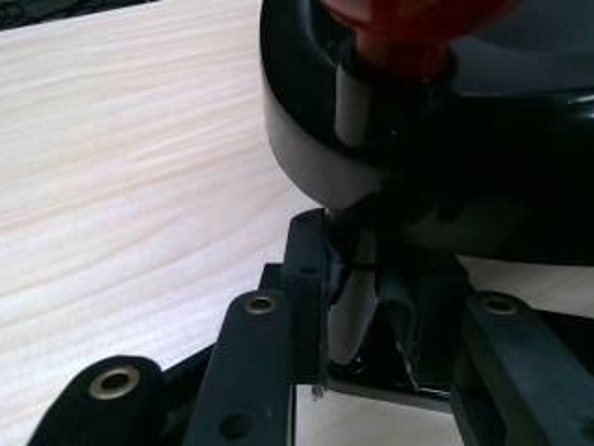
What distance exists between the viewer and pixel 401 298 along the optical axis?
81 millimetres

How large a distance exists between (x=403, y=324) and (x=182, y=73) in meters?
0.236

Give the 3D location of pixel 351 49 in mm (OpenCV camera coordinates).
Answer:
(9, -28, 64)

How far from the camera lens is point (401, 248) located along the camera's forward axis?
0.086 meters

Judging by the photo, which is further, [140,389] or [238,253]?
[238,253]

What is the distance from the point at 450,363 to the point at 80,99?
0.256 meters

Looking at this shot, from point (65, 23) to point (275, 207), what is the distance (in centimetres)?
24.4

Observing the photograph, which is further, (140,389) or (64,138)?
(64,138)

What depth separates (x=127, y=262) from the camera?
0.177 metres

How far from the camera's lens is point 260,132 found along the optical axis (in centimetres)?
22.6

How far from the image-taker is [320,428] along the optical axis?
0.440 feet

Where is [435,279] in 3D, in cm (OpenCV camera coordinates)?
(2.7, 1.1, 7.6)

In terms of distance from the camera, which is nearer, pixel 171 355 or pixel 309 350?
pixel 309 350

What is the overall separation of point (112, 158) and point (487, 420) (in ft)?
0.685

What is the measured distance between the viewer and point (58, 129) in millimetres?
233

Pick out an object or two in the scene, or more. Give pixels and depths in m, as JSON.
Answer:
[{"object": "white post", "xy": [349, 322], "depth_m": 0.096}, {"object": "red ball", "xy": [413, 28], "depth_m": 0.050}]

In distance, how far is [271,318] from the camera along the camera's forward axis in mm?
68

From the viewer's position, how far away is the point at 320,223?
0.097 metres
